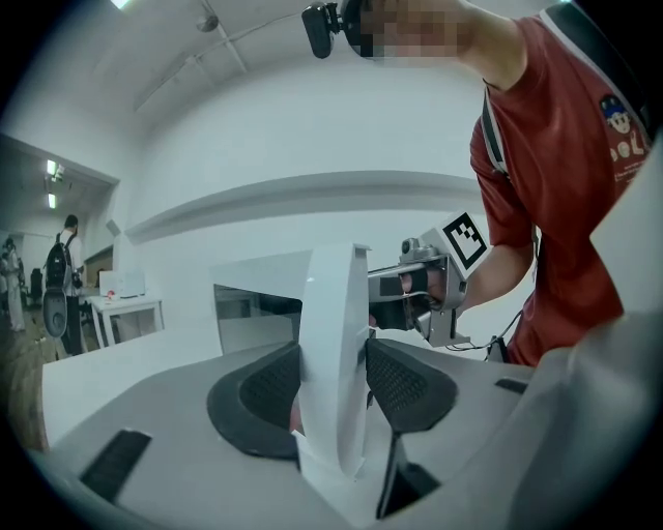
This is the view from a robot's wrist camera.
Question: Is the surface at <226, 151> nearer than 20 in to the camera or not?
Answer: no

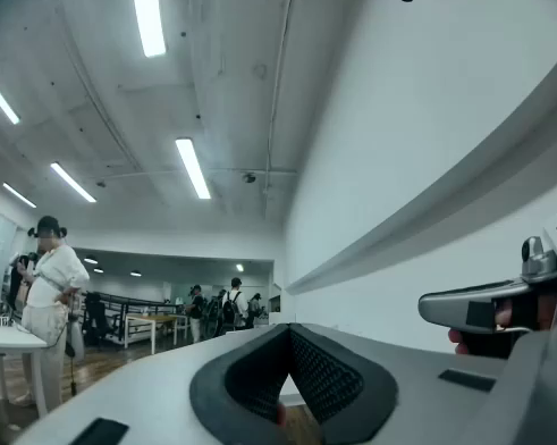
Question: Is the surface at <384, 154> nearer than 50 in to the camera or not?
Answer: yes

